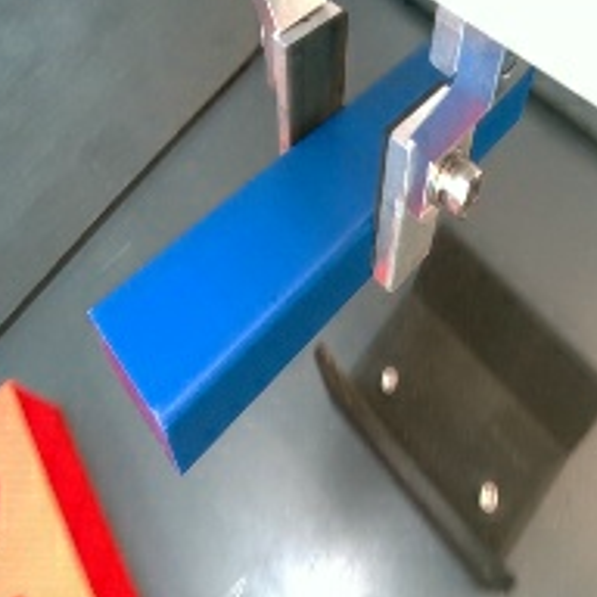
I need the depth offset of the point at column 38, row 178 relative to the dark fixture at column 477, row 405, please.
Answer: 7.8 centimeters more distance.
What's the distance to the point at column 418, row 125 from the camera position?
Answer: 11.1 centimeters from the camera.
distance from camera to the point at column 119, row 45?
Answer: Somewhere near 37.0 centimeters.
Seen from the camera, which is farther off, the point at column 495, row 477 or the point at column 390, row 54?
Answer: The point at column 390, row 54, I'd say.
please estimate depth for the point at column 166, row 157
Answer: Somewhere near 40.0 centimeters.
Depth estimate for the point at column 439, row 467, please.
Answer: 28.1 centimeters.
